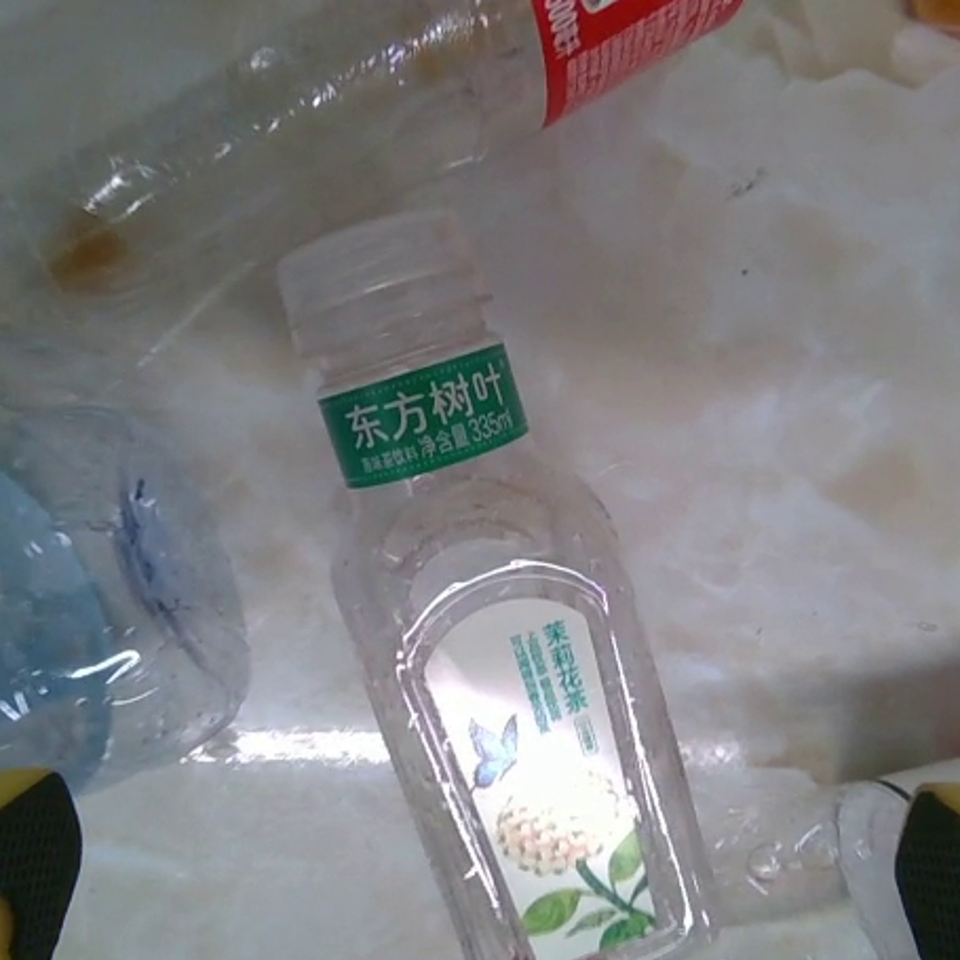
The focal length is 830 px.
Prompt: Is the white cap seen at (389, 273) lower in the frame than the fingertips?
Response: No.

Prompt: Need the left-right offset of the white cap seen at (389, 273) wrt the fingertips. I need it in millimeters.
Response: 18 mm to the left.

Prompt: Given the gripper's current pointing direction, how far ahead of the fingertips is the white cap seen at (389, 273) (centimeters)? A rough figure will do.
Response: 9 cm.

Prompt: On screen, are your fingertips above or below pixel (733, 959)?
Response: Above.

